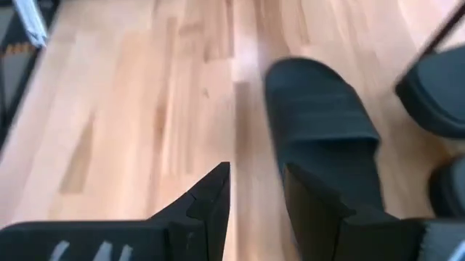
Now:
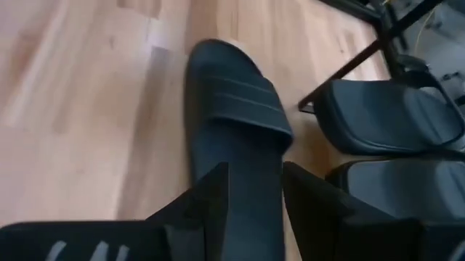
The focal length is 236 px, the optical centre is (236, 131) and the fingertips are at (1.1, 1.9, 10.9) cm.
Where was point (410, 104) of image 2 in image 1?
out of view
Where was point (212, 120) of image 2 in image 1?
[290, 143]
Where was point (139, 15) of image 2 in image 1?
[220, 61]
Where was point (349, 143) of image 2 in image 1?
[452, 130]
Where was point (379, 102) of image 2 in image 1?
out of view
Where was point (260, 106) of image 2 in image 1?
[336, 117]
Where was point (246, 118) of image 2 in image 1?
[323, 134]
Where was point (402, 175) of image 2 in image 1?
out of view
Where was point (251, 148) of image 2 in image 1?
[340, 156]
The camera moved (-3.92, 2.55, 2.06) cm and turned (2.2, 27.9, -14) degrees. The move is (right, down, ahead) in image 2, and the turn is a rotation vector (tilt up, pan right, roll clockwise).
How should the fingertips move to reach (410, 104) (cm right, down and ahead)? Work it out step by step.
Same point in image 1: out of view, so can't triangulate
Estimated depth ≈ 27.6 cm
Right of the camera ≈ 20.6 cm
Down from the camera ≈ -3.1 cm
Offset = (right, down, depth) - fingertips = (20.6, -3.1, 27.6) - (1.1, 1.9, 10.9) = (19.5, -5.0, 16.7) cm
Between the fingers? no
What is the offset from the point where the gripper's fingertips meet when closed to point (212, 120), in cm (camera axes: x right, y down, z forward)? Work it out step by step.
Same point in image 1: (290, 143)
Lens distortion: small
Corrected for the turn = (290, 143) rotated by (-2.2, -27.9, 14) degrees = (168, 151)
Shift in x = 168 - 212 = -44 px
Pixels from centre = 168 - 236 = -68 px
Depth = (focal length × move right - pixels from centre × move ahead) / shift = (236 × (-3.92) - (-68) × 2.06) / (-44) = (-925.12 - (-140.08)) / (-44) = -785.04 / (-44) = 17.8 cm
Right of the camera = (x - centre x) × depth / focal length = (212 - 236) × 17.8 / 236 = -1.8 cm
Down from the camera = (y - centre y) × depth / focal length = (120 - 131) × 17.8 / 236 = -0.8 cm
Offset = (right, down, depth) - fingertips = (-1.8, -0.8, 17.8) - (1.1, 1.9, 10.9) = (-2.9, -2.7, 6.9) cm
Between the fingers? no
